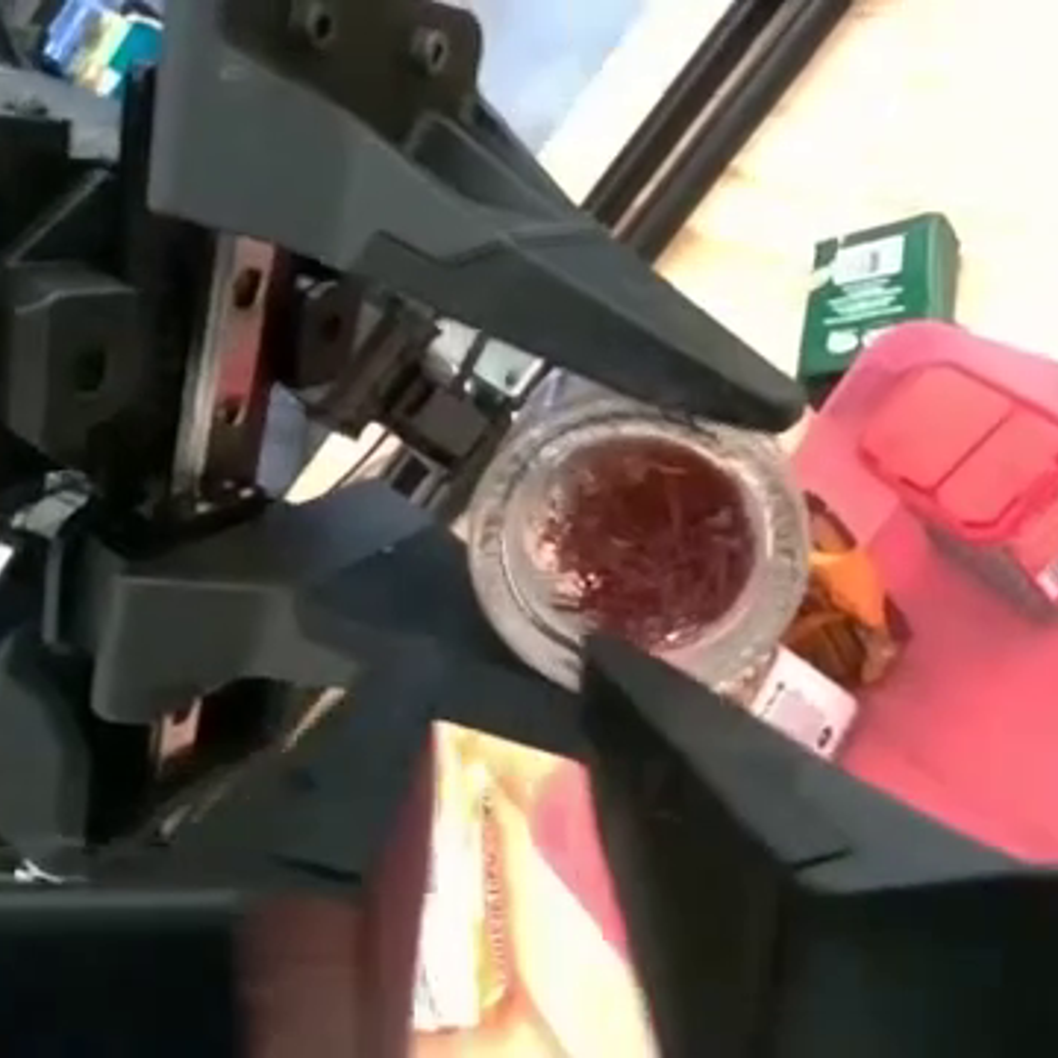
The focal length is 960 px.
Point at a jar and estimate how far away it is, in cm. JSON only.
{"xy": [636, 504], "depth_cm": 11.5}
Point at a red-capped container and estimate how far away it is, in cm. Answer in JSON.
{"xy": [983, 459], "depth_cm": 30.3}
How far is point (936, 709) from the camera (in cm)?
35.9
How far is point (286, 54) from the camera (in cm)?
10.8
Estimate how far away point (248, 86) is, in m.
0.103
